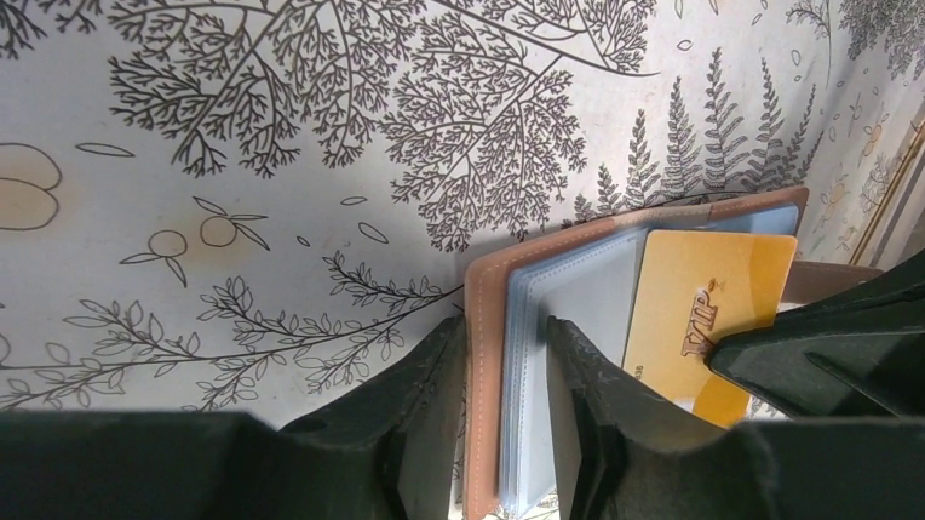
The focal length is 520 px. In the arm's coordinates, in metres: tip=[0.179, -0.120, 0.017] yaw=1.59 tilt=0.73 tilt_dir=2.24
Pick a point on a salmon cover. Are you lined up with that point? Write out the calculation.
Salmon cover: pixel (490, 333)
Where the gripper would land if lowered straight down: (502, 326)
Offset right in the picture ≈ -0.002 m
Offset up in the picture ≈ -0.003 m
Picture right, in the arm's axes = (cos(yaw), sin(yaw)) = (cos(1.59), sin(1.59)) = (-0.019, 1.000)
Picture up, in the arm's axes = (-sin(yaw), cos(yaw)) = (-1.000, -0.019)
Move = offset right · picture right + offset up · picture up = -0.002 · (-0.019, 1.000) + (-0.003) · (-1.000, -0.019) = (0.003, -0.002) m
Target = tip + move = (0.179, -0.120) + (0.003, -0.002) = (0.182, -0.122) m
Length of the move = √(0.003² + (-0.002)²) = 0.004 m
Lined up (within 0.02 m)? 0.004 < 0.02, so yes
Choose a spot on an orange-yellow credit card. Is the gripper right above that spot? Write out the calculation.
Orange-yellow credit card: pixel (702, 320)
Where the gripper would land if lowered straight down: (502, 326)
Offset right in the picture ≈ 0.082 m
Offset up in the picture ≈ -0.022 m
Picture right, in the arm's axes = (cos(yaw), sin(yaw)) = (cos(1.59), sin(1.59)) = (-0.019, 1.000)
Picture up, in the arm's axes = (-sin(yaw), cos(yaw)) = (-1.000, -0.019)
Move = offset right · picture right + offset up · picture up = 0.082 · (-0.019, 1.000) + (-0.022) · (-1.000, -0.019) = (0.020, 0.082) m
Target = tip + move = (0.179, -0.120) + (0.020, 0.082) = (0.199, -0.038) m
Length of the move = √(0.020² + 0.082²) = 0.084 m
Lined up (within 0.02 m)? 0.084 ≥ 0.02, so no
